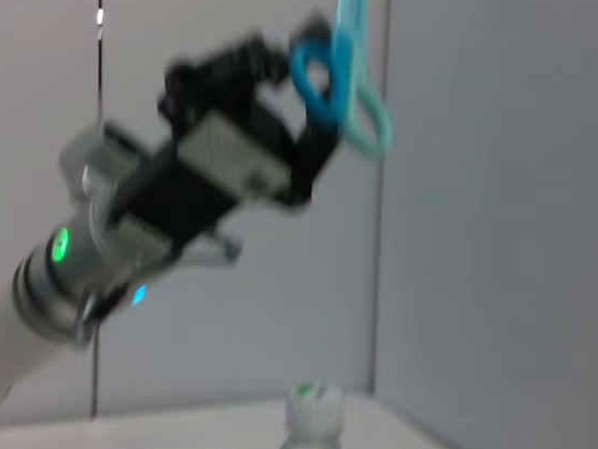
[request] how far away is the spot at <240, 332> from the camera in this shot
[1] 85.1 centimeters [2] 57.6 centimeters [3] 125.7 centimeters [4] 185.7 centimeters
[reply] [1]
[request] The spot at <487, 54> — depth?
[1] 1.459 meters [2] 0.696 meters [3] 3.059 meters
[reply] [2]
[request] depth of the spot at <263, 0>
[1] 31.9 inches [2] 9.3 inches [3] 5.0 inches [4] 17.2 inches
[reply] [1]
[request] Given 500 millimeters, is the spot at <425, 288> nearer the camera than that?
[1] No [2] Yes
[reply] [1]
